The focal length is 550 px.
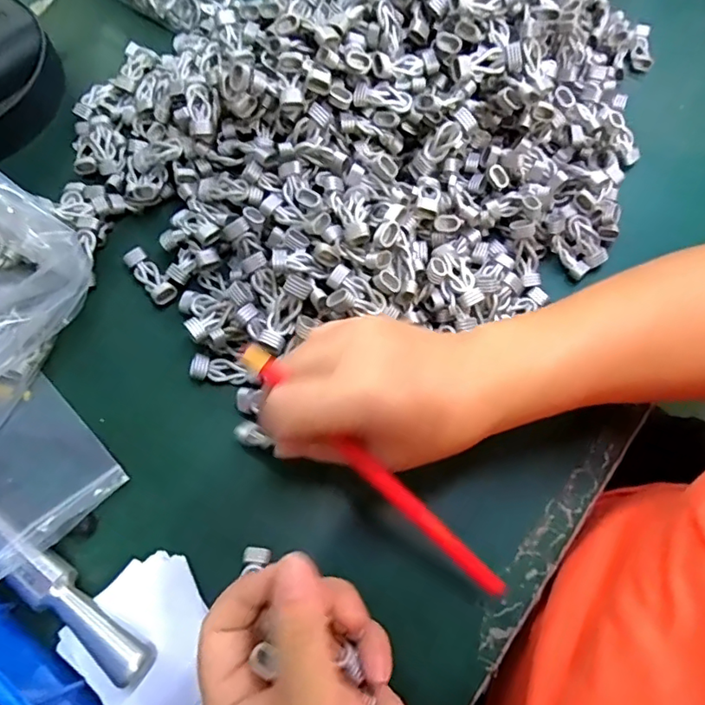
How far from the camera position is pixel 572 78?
0.387m

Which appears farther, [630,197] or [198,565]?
[630,197]

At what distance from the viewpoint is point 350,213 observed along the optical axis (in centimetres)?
32.5

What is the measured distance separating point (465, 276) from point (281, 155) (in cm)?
13.7

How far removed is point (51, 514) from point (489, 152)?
1.119 feet

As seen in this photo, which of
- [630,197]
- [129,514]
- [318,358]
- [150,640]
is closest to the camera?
[318,358]

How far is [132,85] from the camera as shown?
41.0 centimetres

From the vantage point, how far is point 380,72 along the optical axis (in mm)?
345

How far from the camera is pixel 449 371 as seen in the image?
251 millimetres

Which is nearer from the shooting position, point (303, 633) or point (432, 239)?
point (303, 633)

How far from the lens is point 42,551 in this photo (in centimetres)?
27.9

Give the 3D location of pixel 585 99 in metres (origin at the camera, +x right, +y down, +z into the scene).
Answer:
(0.165, -0.180, 0.387)

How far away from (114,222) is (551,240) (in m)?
0.298

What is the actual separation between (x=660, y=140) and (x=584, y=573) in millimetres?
340

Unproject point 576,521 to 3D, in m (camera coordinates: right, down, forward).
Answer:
(0.128, 0.097, 0.312)

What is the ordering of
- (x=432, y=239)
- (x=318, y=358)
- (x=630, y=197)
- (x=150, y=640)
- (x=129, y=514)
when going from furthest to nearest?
(x=630, y=197), (x=432, y=239), (x=129, y=514), (x=150, y=640), (x=318, y=358)

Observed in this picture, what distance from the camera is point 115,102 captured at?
16.09 inches

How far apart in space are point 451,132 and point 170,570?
303 mm

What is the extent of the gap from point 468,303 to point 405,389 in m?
0.110

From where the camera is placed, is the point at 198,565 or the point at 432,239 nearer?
the point at 198,565

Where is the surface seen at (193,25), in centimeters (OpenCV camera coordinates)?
(-12.9, -26.5, 44.3)

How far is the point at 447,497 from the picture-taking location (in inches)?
12.75

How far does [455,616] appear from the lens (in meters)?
0.294
